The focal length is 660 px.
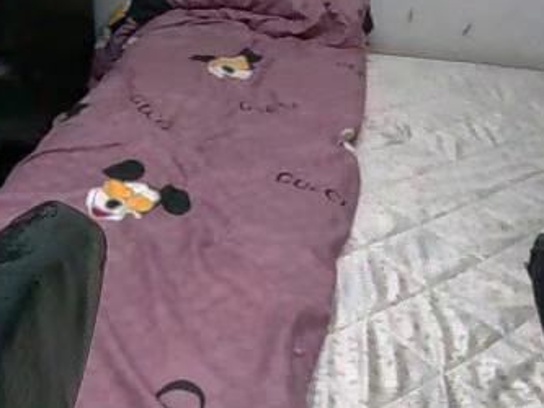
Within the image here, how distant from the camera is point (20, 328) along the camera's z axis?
68 mm

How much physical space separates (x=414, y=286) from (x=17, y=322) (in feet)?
2.176

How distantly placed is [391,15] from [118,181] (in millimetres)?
766

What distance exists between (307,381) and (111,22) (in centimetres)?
98.5

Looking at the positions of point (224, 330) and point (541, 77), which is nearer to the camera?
point (224, 330)

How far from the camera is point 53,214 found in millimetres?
88

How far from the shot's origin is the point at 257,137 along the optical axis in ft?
3.026

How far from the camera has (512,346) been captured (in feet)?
2.075

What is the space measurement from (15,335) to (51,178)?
30.70 inches

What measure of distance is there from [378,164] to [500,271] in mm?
263

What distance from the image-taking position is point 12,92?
1136 mm

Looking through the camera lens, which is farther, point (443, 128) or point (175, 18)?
point (175, 18)

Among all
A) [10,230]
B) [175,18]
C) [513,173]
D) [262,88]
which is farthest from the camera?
[175,18]

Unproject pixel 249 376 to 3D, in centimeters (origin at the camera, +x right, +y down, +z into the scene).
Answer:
(-1.9, 13.8, 52.9)

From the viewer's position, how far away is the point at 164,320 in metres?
0.590

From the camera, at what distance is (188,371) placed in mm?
535

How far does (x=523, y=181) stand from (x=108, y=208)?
558 mm

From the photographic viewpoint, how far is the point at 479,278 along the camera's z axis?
2.371ft

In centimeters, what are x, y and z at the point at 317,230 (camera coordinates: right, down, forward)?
(5.0, 3.0, 73.7)

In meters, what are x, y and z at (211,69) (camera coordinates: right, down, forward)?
(-0.103, -0.226, 1.124)

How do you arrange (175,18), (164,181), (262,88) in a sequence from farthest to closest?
(175,18) → (262,88) → (164,181)

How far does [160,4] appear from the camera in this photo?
129.5 cm

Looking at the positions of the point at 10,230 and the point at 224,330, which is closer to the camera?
the point at 10,230
